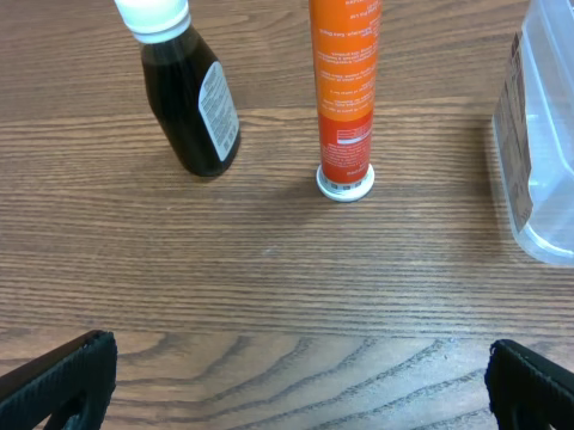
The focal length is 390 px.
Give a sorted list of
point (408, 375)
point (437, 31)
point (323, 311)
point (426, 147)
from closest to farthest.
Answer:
1. point (408, 375)
2. point (323, 311)
3. point (426, 147)
4. point (437, 31)

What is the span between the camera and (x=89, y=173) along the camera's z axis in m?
0.267

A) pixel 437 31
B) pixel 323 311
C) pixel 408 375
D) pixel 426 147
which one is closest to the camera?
pixel 408 375

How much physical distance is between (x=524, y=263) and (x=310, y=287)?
0.111 metres

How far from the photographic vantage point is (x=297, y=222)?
0.737 ft

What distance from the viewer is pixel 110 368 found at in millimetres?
95

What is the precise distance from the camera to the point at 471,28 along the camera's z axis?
0.300 meters

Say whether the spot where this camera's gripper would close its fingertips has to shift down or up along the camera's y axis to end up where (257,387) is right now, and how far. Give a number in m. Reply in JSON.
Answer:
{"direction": "down", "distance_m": 0.046}

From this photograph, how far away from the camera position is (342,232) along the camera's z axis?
217 mm

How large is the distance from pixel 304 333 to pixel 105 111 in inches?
9.03

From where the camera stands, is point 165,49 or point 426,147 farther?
point 426,147

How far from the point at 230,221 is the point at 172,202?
0.042m

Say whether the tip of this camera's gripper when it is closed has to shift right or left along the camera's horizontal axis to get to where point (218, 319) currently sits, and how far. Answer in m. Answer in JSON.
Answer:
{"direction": "left", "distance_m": 0.037}

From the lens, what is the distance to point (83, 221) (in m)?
0.245

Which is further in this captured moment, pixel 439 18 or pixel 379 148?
pixel 439 18

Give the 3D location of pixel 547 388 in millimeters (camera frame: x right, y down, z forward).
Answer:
(49, 33, 71)

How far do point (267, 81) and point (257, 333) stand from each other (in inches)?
7.48

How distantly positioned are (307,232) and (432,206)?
0.238ft

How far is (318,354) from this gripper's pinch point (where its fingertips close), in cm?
9.5

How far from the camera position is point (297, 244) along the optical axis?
0.714 ft

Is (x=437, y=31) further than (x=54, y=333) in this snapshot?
Yes

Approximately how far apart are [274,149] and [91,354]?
190 mm

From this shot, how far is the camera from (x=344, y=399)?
172 mm

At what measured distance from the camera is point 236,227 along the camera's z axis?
0.750 feet

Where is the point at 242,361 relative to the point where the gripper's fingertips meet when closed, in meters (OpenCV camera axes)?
(-0.024, 0.036, 0.092)

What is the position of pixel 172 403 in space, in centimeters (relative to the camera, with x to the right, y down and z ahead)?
(-5.3, 8.8, 18.1)

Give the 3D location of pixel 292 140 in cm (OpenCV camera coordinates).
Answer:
(0.4, -5.0, 25.9)
